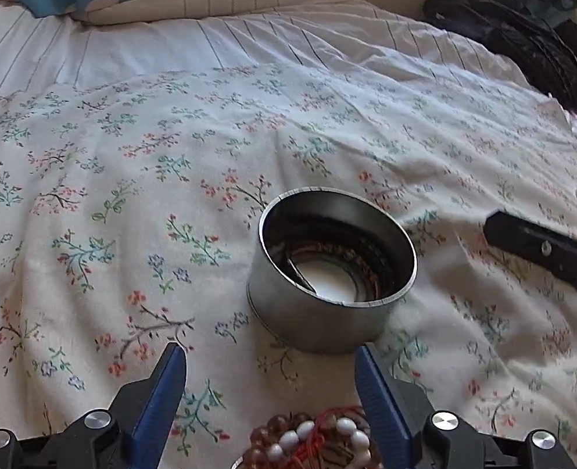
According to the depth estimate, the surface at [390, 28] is 70 centimeters from the camera.
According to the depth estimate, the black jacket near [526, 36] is 72 centimeters from the camera.
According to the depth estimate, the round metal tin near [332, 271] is 25 centimeters from the camera.
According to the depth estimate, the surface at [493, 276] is 24 centimeters from the camera.
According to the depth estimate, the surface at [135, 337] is 18 centimeters from the camera.
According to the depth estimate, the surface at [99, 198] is 25 centimeters from the camera.
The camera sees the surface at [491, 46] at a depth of 73 centimeters.
